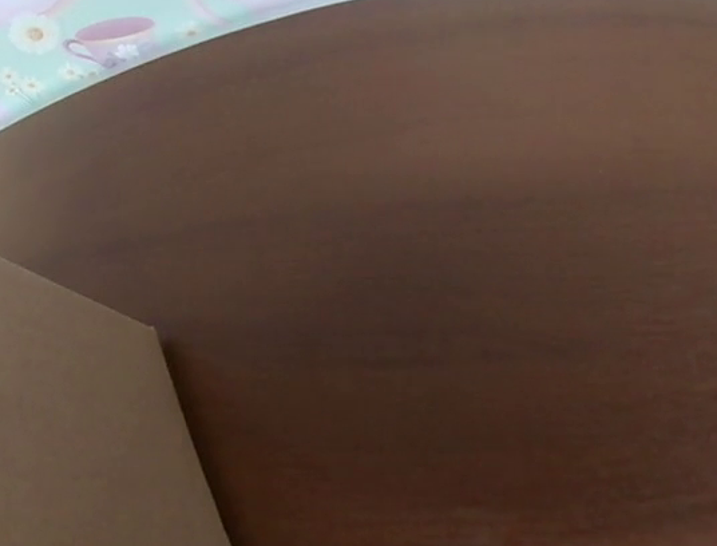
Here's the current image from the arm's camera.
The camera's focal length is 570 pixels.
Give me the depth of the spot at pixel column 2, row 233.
about 280 millimeters
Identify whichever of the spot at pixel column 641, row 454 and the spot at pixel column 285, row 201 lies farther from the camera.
the spot at pixel column 285, row 201
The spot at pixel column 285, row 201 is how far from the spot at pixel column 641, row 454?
about 158 millimeters
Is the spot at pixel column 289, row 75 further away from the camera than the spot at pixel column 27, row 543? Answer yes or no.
yes
